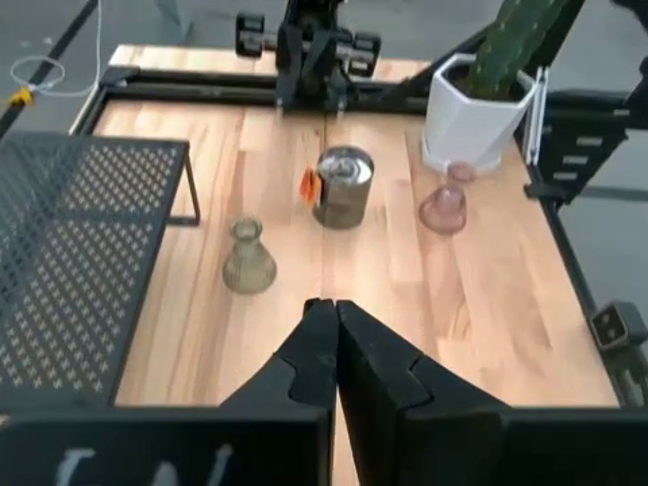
[INFO] d_depth(the point at column 571, row 116, the point at column 159, row 373) (mm): 335
[INFO] sensor-to-point at column 362, row 226 distance (mm): 635
[INFO] closest between the point at column 629, row 176 and the point at column 362, row 353: point at column 362, row 353
[INFO] more distant: the point at column 292, row 299 or the point at column 628, row 423: point at column 292, row 299
[INFO] est. distance the point at column 571, row 116 to the point at column 362, row 353 (mm): 890
